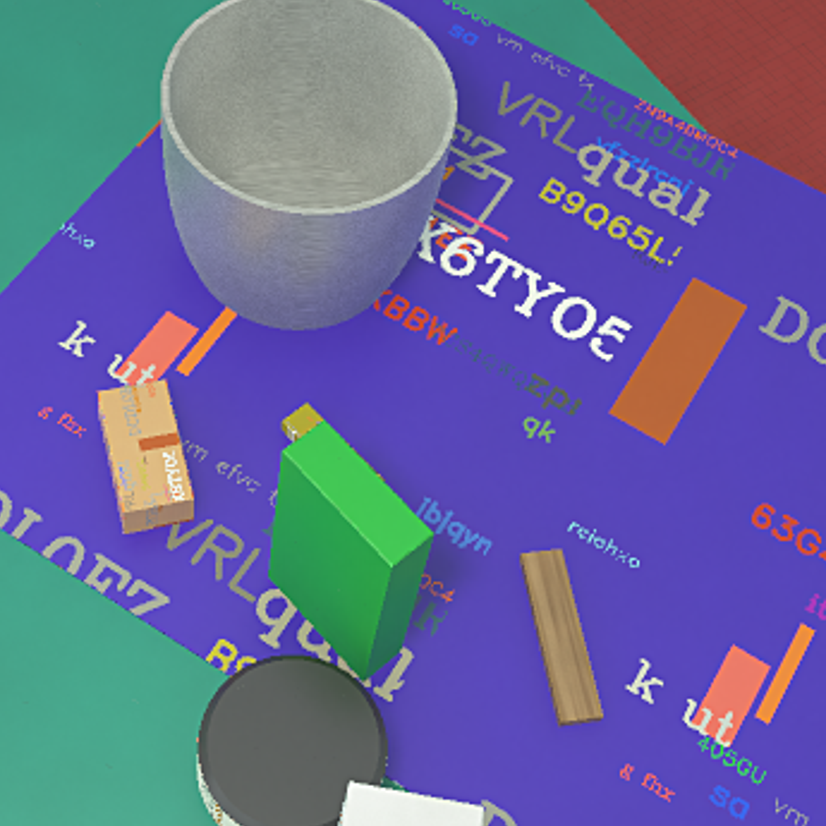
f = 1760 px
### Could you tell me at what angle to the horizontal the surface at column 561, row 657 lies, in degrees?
1

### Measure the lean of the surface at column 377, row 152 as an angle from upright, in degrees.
12

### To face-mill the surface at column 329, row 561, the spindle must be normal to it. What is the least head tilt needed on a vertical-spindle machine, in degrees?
90

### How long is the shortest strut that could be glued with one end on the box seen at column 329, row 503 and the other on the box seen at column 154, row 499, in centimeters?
4.8

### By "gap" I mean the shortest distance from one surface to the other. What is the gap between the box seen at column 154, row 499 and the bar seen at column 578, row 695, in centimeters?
16.4

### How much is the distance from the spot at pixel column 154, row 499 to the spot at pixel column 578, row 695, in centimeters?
22.3

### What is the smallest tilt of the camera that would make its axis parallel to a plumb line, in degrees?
30

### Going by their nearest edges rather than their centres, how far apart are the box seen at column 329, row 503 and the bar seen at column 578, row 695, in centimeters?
6.8

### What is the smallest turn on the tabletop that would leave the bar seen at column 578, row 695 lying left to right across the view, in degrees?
80

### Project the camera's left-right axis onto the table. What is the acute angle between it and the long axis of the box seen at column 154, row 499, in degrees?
74

